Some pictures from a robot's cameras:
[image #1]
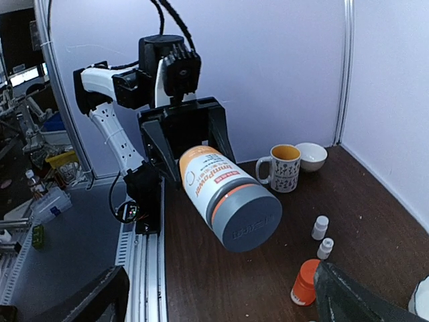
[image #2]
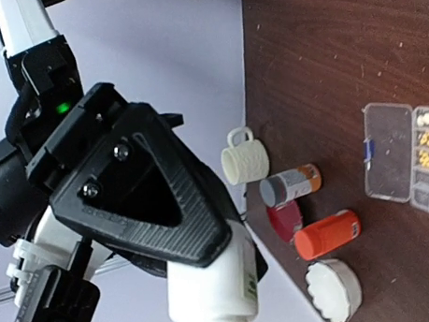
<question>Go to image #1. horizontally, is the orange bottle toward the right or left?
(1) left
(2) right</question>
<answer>2</answer>
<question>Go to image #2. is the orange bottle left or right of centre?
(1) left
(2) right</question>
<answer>2</answer>
